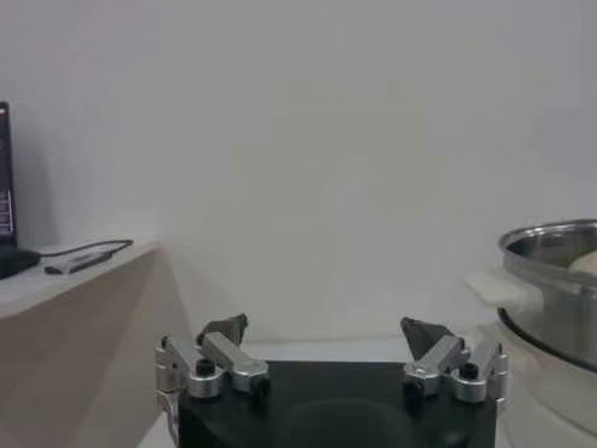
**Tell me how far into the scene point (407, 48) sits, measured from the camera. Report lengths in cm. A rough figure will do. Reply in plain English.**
From the lens, point (407, 48) is about 64cm away.

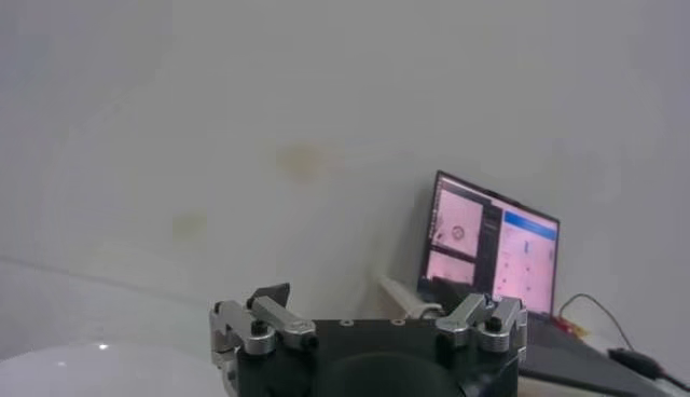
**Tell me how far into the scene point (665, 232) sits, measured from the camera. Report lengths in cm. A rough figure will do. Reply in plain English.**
From the lens, point (665, 232) is about 103cm away.

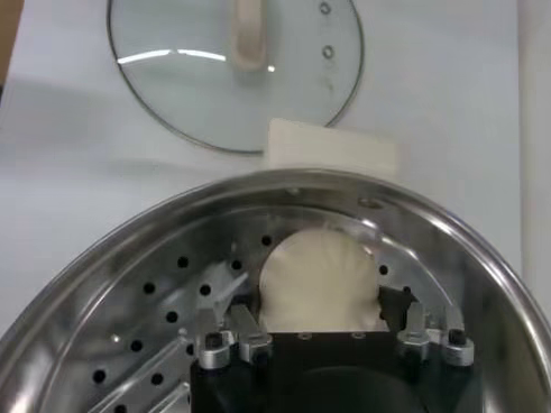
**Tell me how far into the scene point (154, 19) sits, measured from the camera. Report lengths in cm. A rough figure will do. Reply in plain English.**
From the lens, point (154, 19) is about 42cm away.

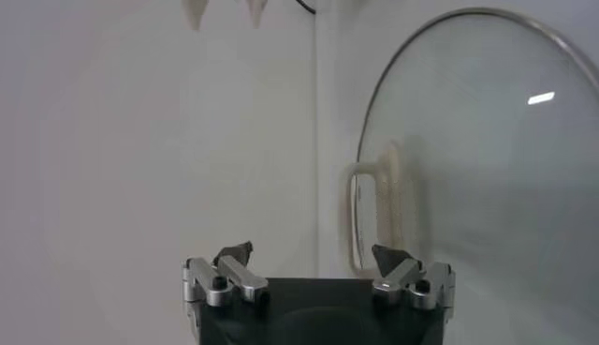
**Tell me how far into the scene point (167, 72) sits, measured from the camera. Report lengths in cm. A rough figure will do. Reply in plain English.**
From the lens, point (167, 72) is about 56cm away.

